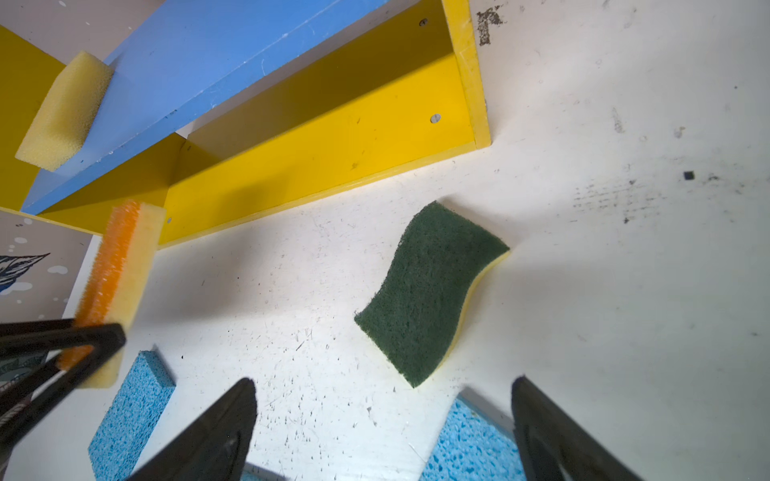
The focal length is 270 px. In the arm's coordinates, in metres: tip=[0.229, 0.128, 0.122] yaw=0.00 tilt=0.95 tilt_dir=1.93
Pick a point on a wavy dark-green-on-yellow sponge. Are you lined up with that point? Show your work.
Wavy dark-green-on-yellow sponge: at (447, 251)
Going straight down, the gripper lands at: (456, 377)
Gap right in the image ≈ 0.006 m (measured parallel to the ground, though from here the point appears left of the landing spot)
Gap up in the image ≈ 0.078 m
Image right, in the arm's axes = (cos(yaw), sin(yaw)) = (cos(0.00), sin(0.00)) = (1.000, 0.000)
Image up, in the arm's axes = (-sin(yaw), cos(yaw)) = (0.000, 1.000)
Move = gap right × image right + gap up × image up = 0.006 × (1.000, 0.000) + 0.078 × (0.000, 1.000) = (0.006, 0.078) m
Target = tip + move = (0.229, 0.128) + (0.006, 0.078) = (0.235, 0.206) m
Length of the move = √(0.006² + 0.078²) = 0.078 m
Lined up (within 0.02 m)? 0.078 ≥ 0.02, so no
